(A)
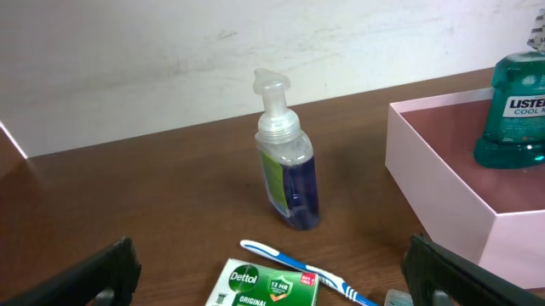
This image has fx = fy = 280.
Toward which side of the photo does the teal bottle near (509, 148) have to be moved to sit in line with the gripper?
left

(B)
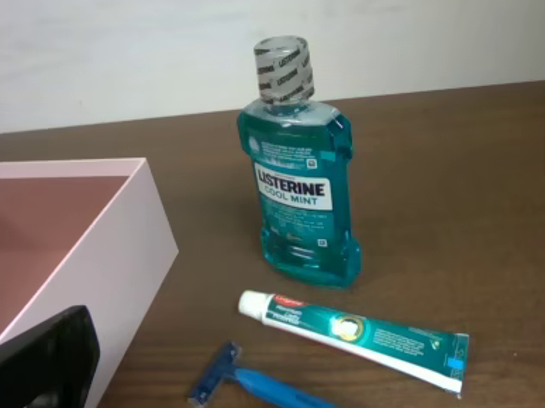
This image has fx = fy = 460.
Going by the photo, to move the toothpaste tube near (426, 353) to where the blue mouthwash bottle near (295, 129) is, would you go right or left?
left

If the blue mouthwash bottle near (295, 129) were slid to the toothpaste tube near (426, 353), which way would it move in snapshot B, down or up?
down

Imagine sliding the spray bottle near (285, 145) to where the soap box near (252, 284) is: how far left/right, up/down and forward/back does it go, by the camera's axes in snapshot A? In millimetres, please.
29 left, 120 down and 25 back

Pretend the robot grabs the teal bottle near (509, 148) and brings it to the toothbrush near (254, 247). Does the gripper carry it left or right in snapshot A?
left

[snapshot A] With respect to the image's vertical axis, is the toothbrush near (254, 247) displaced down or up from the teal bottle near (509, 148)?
down

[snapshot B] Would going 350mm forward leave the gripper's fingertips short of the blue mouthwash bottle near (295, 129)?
No

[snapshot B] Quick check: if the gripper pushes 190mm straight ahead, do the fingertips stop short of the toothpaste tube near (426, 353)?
No

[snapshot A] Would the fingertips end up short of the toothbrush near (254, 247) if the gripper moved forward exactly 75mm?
Yes

